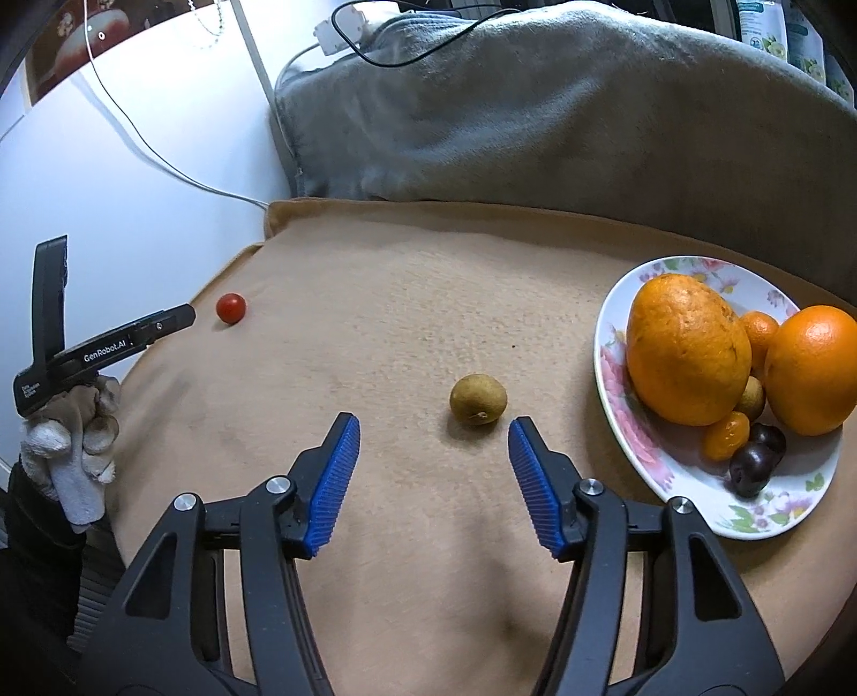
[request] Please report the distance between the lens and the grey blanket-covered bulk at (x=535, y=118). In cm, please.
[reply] approx. 19.7 cm
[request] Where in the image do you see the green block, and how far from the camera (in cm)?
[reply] I can't find the green block in this picture.
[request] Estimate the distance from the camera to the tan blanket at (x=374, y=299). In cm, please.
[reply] approx. 26.0 cm
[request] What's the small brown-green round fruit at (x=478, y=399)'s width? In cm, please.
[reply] approx. 2.8 cm
